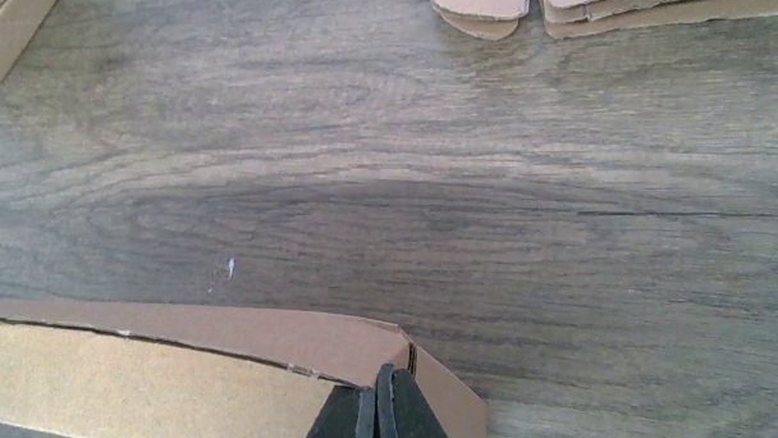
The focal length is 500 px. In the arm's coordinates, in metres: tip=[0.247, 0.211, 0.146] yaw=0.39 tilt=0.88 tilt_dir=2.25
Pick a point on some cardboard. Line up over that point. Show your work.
Cardboard: at (216, 387)
Spot straight below the gripper: (374, 401)
Gap right in the picture: about -0.037 m
Gap up in the picture: about 0.004 m
Picture right, in the arm's axes = (cos(yaw), sin(yaw)) = (cos(0.39), sin(0.39)) = (0.925, 0.380)
Picture up, in the arm's axes = (-sin(yaw), cos(yaw)) = (-0.380, 0.925)
Move = gap right * picture right + gap up * picture up = -0.037 * (0.925, 0.380) + 0.004 * (-0.380, 0.925) = (-0.036, -0.010) m
Goal = tip + move = (0.247, 0.211) + (-0.036, -0.010) = (0.211, 0.201) m
Length of the move = sqrt((-0.036)^2 + (-0.010)^2) = 0.037 m
Lined up already (within 0.02 m)? 0.037 >= 0.02, so no
